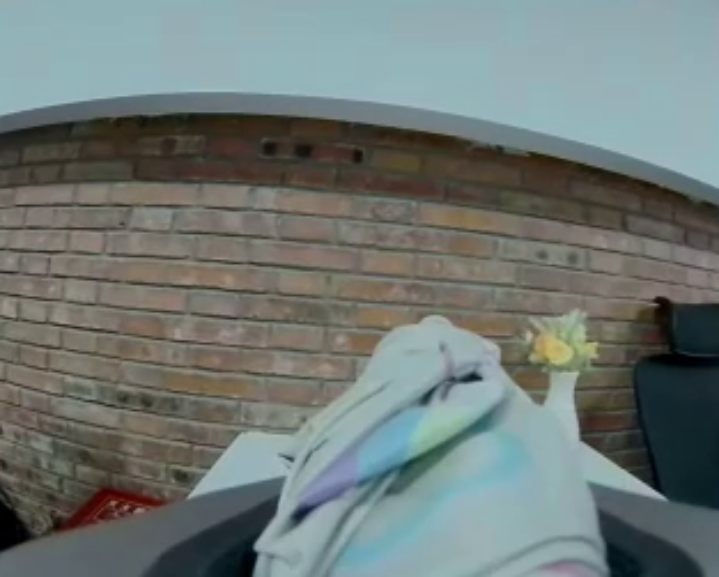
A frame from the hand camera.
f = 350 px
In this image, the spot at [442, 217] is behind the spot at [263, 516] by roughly 676 mm.
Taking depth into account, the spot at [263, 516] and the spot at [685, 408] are 961 mm apart.
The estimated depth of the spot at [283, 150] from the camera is 764 mm.
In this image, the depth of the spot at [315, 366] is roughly 752 mm.
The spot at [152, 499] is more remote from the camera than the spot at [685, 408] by 164 mm.
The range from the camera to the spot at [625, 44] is 616 mm.
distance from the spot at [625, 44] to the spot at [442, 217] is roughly 672 mm
